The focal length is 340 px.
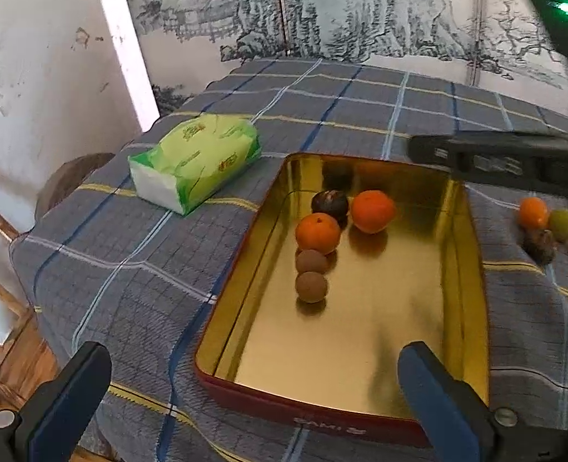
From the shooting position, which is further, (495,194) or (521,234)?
(495,194)

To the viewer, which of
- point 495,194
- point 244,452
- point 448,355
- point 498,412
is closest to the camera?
point 498,412

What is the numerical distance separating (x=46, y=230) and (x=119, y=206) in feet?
0.35

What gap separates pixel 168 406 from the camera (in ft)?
0.70

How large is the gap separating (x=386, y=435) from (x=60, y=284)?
315mm

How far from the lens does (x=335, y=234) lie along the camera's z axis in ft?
0.94

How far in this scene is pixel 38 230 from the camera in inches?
14.11

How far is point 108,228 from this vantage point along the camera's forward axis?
34.9cm

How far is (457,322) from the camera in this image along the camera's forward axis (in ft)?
0.78

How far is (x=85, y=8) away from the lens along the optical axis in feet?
2.48

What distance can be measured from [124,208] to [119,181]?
0.228 feet

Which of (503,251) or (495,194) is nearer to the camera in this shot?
(503,251)

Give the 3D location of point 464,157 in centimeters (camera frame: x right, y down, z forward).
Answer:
(8.4, -3.4, 14.0)

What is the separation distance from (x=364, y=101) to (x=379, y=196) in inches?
12.66

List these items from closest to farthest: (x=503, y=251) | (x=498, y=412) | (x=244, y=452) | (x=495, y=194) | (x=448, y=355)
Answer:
(x=498, y=412) < (x=244, y=452) < (x=448, y=355) < (x=503, y=251) < (x=495, y=194)

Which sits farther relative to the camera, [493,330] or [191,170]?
[191,170]

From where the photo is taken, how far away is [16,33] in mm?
582

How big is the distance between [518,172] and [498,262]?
0.20 metres

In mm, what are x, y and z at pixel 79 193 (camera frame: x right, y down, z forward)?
(-280, -55, 408)

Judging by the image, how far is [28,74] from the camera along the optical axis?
0.67 m

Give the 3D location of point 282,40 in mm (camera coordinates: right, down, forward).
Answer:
(4, -512, 817)

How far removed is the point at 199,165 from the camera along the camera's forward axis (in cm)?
34.3

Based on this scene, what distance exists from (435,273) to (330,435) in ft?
0.54
